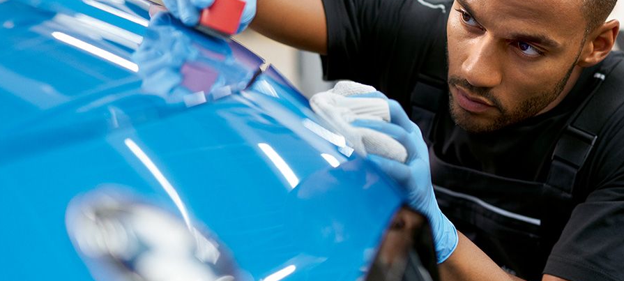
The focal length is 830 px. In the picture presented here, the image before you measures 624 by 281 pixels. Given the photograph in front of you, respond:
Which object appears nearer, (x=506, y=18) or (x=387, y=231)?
(x=387, y=231)

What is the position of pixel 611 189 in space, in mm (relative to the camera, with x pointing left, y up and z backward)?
(-407, -67, -1097)

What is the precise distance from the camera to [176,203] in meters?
0.52

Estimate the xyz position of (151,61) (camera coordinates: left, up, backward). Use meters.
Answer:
(0.13, 0.06, -0.67)

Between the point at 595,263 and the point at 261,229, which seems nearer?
the point at 261,229

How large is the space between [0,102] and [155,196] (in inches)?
4.7

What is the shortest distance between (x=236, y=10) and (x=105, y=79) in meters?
0.33

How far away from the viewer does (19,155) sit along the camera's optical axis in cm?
50

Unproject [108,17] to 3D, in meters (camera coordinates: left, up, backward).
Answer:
(0.18, 0.11, -0.74)

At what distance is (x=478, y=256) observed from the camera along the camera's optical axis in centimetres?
90

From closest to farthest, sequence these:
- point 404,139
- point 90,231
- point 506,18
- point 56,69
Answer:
point 90,231, point 56,69, point 404,139, point 506,18

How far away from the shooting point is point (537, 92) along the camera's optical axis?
1.09m

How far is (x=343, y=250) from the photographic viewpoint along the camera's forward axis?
0.56 metres

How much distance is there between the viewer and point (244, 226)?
0.53 metres

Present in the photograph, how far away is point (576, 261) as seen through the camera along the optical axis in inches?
40.7

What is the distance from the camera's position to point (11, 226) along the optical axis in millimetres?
461

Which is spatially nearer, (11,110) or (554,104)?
(11,110)

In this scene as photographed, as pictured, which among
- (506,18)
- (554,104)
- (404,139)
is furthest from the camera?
(554,104)

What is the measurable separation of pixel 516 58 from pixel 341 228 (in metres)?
0.55

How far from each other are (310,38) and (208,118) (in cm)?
76

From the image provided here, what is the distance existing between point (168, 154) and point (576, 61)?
752 mm

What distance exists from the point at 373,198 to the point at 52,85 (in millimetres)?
248

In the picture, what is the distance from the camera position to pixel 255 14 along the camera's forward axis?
1.24 meters
